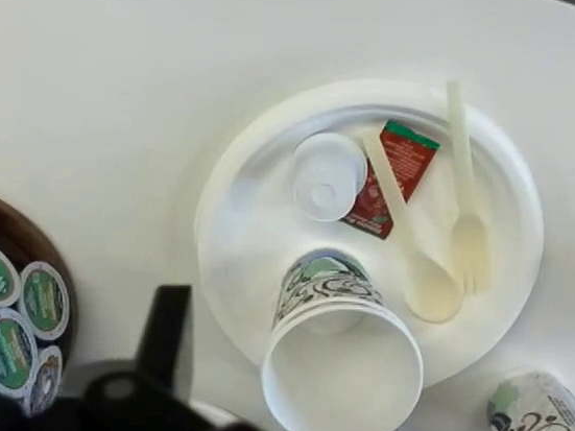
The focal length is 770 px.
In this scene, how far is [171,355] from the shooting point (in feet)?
0.415

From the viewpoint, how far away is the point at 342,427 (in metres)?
0.456

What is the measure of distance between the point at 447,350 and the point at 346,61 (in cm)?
21.1

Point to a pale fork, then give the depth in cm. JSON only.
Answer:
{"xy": [470, 241], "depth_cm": 50.7}

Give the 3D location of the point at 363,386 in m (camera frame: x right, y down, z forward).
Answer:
(0.046, 0.104, 0.466)

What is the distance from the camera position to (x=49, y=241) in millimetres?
510

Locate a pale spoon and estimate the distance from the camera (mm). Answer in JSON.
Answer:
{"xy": [432, 285], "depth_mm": 519}

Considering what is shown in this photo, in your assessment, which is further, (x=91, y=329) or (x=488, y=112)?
(x=91, y=329)

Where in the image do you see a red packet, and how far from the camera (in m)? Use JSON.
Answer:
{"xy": [414, 161], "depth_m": 0.487}

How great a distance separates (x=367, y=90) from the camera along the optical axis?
18.52 inches

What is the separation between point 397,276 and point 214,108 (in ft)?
0.543

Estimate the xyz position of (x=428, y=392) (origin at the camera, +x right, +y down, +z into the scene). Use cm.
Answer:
(10.2, 13.0, 56.1)

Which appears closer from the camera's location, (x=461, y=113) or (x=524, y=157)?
(x=461, y=113)

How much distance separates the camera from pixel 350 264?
0.485m

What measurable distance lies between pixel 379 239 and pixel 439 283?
51 mm

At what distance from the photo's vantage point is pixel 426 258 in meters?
0.509

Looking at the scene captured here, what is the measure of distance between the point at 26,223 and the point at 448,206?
277 millimetres

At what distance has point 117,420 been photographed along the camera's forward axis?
0.107 metres

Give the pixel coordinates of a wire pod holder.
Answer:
[27,241]

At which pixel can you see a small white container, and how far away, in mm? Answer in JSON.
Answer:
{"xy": [329, 173], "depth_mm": 479}

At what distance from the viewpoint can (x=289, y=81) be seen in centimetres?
47.8

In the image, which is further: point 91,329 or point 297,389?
point 91,329

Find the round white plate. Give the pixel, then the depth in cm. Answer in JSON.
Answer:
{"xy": [246, 267], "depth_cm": 51.7}
